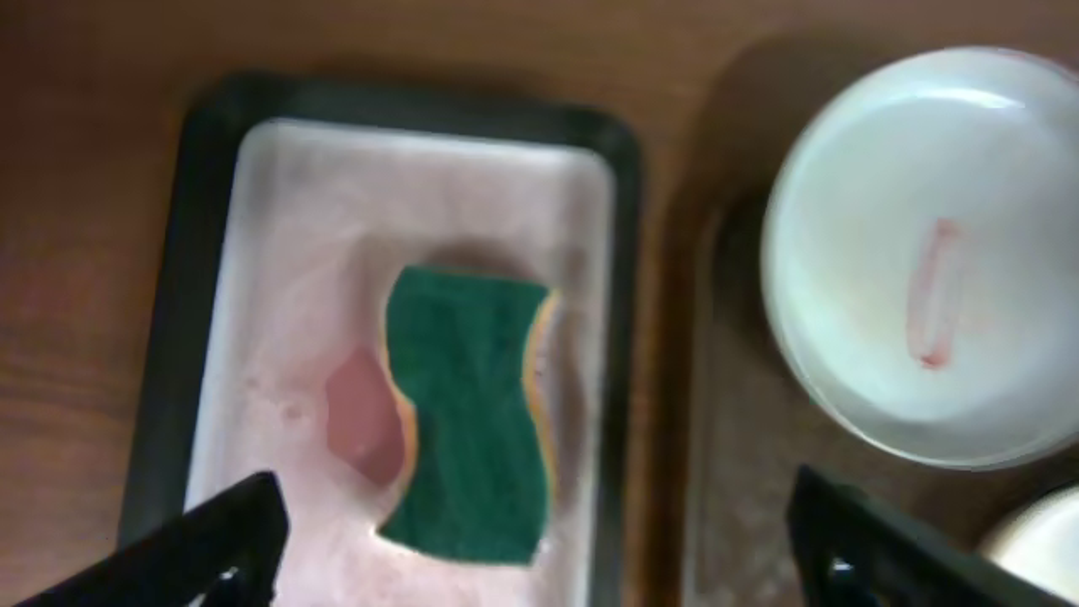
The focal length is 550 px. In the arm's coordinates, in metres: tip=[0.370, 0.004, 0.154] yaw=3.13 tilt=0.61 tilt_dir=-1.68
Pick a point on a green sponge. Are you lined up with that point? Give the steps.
Green sponge: at (467, 413)
Spot straight below the gripper: (516, 434)
Error right in the picture ≈ -0.019 m
Error up in the picture ≈ 0.009 m
Picture right, in the arm's axes = (cos(yaw), sin(yaw)) = (cos(3.13), sin(3.13)) = (-1.000, 0.012)
Picture up, in the arm's axes = (-sin(yaw), cos(yaw)) = (-0.012, -1.000)
Move = error right · picture right + error up · picture up = -0.019 · (-1.000, 0.012) + 0.009 · (-0.012, -1.000) = (0.019, -0.009) m
Goal = tip + move = (0.370, 0.004) + (0.019, -0.009) = (0.389, -0.005) m
Length of the move = √(0.019² + (-0.009)²) = 0.021 m
Lined up (within 0.02 m)? 0.021 ≥ 0.02, so no
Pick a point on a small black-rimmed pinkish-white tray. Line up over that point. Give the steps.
Small black-rimmed pinkish-white tray: at (203, 201)
Spot straight below the gripper: (516, 434)
Error right in the picture ≈ -0.141 m
Error up in the picture ≈ 0.100 m
Picture right, in the arm's axes = (cos(yaw), sin(yaw)) = (cos(3.13), sin(3.13)) = (-1.000, 0.012)
Picture up, in the arm's axes = (-sin(yaw), cos(yaw)) = (-0.012, -1.000)
Move = error right · picture right + error up · picture up = -0.141 · (-1.000, 0.012) + 0.100 · (-0.012, -1.000) = (0.140, -0.102) m
Goal = tip + move = (0.370, 0.004) + (0.140, -0.102) = (0.510, -0.098) m
Length of the move = √(0.140² + (-0.102)²) = 0.173 m
Lined up before the move (within 0.02 m)? 0.173 ≥ 0.02, so no
